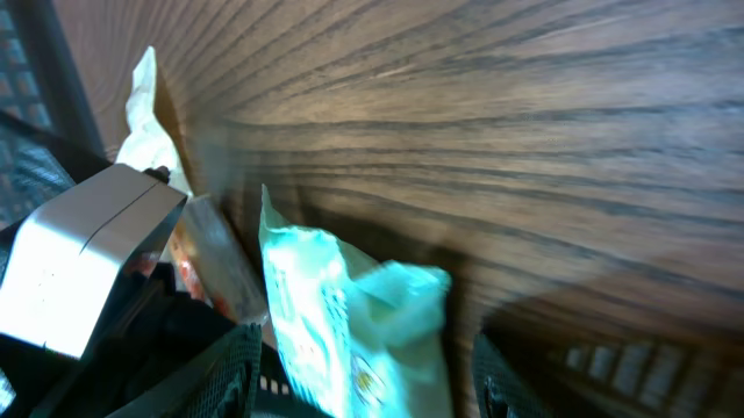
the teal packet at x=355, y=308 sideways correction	0.3cm left.
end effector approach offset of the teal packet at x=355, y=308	0.5cm.
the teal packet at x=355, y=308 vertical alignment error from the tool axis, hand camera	0.8cm up.
